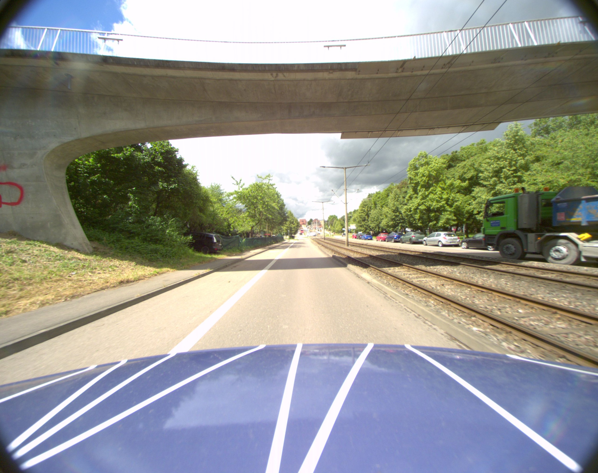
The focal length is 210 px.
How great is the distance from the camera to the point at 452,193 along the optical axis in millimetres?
26263

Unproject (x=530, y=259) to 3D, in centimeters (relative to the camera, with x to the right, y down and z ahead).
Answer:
(976, 86, 891)

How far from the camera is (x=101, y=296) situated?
5.85m

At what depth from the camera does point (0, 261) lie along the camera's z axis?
6626 millimetres

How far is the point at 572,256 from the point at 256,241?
2421cm

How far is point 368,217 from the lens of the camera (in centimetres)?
5795

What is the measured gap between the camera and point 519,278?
659 centimetres

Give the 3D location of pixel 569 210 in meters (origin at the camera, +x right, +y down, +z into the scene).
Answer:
(11.60, -1.19, 9.04)

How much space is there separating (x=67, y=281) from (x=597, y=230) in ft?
58.4

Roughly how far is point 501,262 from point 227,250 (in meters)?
18.6

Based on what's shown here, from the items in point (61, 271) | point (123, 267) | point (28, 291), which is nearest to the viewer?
point (28, 291)

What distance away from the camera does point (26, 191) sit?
8478mm

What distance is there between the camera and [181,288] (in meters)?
7.09

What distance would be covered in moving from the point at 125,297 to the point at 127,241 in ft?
28.8

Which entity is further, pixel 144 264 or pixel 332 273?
pixel 144 264

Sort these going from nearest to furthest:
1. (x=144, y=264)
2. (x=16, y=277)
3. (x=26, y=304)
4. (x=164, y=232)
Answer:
1. (x=26, y=304)
2. (x=16, y=277)
3. (x=144, y=264)
4. (x=164, y=232)

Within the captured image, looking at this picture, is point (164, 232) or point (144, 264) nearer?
point (144, 264)

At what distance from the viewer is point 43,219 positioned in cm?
865

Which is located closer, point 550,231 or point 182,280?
point 182,280

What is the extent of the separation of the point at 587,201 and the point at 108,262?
18.1 meters

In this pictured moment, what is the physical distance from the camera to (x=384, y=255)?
14.0 metres

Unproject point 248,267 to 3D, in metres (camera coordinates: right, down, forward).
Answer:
(-2.94, 1.61, 11.87)

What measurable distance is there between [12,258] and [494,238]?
19425 millimetres
